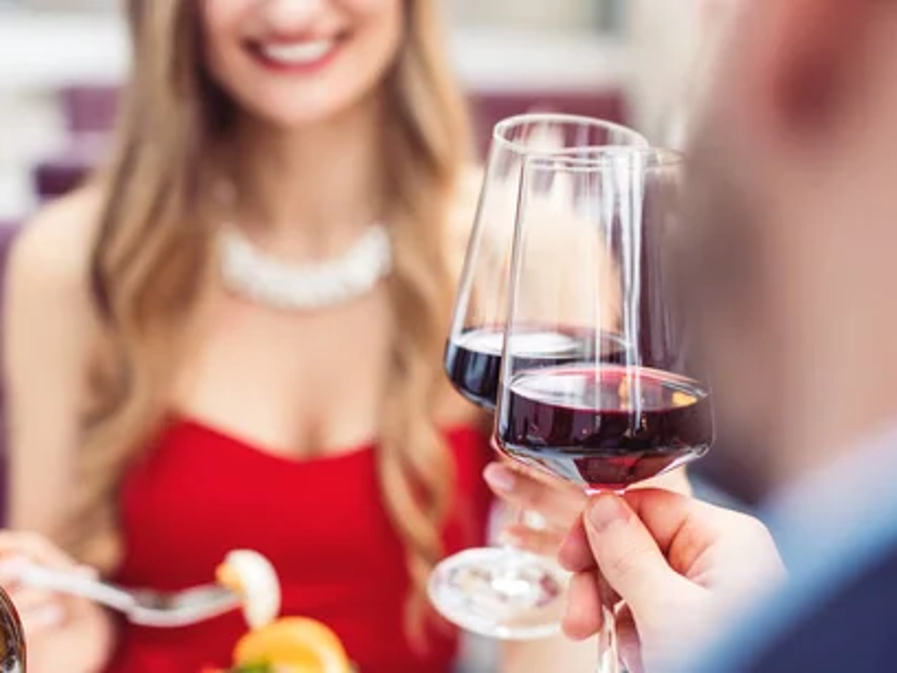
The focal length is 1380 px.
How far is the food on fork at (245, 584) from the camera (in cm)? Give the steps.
Edges: (229, 552), (275, 618)
Real span ~ 6.3 cm
Span in pixels = sqrt((275 - 229)**2 + (618 - 552)**2) = 80 px
Distance from the camera = focal length * real span / span in pixels = 1380 * 6.3 / 80 = 108.7 cm
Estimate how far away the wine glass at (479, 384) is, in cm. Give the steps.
Edges: (571, 113), (475, 632)
Real span ~ 38.3 cm
Span in pixels = sqrt((571 - 475)**2 + (632 - 113)**2) = 528 px
Distance from the camera = focal length * real span / span in pixels = 1380 * 38.3 / 528 = 100.1 cm
